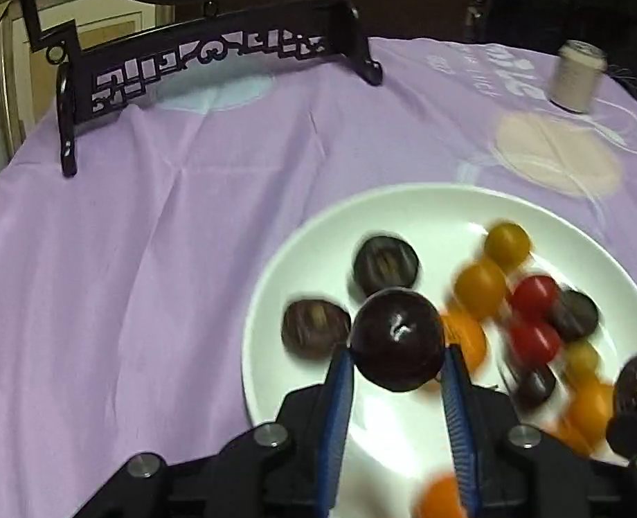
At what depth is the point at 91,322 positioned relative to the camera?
262 mm

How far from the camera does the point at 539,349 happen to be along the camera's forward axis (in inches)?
8.26

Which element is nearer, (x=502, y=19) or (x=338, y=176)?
(x=338, y=176)

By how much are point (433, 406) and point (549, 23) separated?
1.185m

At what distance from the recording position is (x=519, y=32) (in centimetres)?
97.4

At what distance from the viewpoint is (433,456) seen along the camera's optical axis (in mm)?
199

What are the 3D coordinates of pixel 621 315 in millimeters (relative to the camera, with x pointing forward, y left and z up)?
(230, -199, -40)

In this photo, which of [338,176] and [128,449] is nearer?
[128,449]

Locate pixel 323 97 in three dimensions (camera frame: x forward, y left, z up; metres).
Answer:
(0.461, -0.001, 0.182)

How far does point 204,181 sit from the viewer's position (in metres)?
0.360

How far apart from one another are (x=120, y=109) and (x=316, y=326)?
376 millimetres

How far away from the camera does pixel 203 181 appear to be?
1.176 ft

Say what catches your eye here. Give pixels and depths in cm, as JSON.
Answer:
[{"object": "small beige can", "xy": [577, 84], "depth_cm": 43.6}, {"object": "smooth dark plum", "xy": [397, 338], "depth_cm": 10.8}, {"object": "round purple tablecloth", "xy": [118, 292], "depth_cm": 27.9}, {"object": "white plate", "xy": [298, 264], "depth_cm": 25.9}]

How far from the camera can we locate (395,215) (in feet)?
0.957

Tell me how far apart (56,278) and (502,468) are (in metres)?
0.327

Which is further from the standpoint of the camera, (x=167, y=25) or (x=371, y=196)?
(x=167, y=25)

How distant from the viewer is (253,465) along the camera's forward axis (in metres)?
0.073

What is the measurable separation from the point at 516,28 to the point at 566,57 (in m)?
0.697
